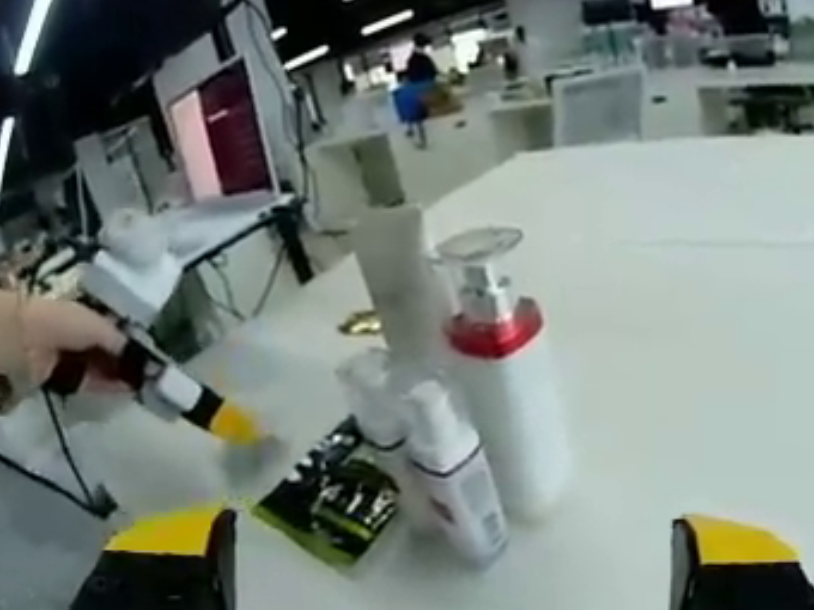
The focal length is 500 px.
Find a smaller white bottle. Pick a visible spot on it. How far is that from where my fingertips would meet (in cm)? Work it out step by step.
Where the fingertips would meet: at (472, 485), depth ≈ 12.8 cm
Smaller white bottle: at (446, 460), depth ≈ 21.7 cm
Forward = object depth - fingertip depth = 21.7 - 12.8 = 8.9 cm
Right of the fingertips ≈ -0.4 cm
Down from the fingertips ≈ 2.6 cm
Straight-line distance = √(forward² + right² + down²) = √(8.9² + (-0.4)² + 2.6²) = 9.3 cm
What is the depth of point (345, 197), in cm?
387.7
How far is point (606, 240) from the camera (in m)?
0.615
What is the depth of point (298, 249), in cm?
98.9
